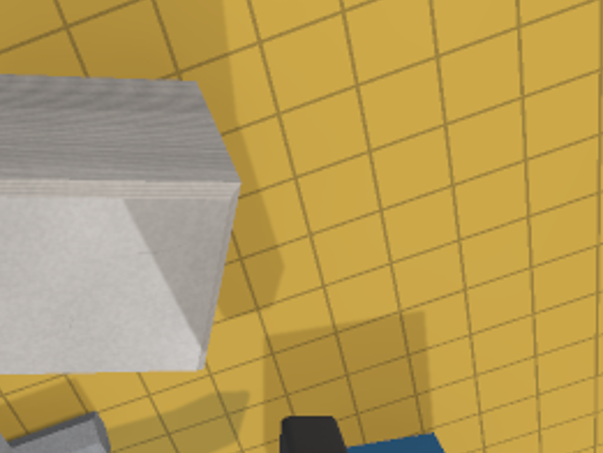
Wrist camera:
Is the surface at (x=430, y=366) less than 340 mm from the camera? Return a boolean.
True
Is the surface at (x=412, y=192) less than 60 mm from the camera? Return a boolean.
False
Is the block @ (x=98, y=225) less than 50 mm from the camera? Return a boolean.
False
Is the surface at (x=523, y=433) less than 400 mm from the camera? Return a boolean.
True
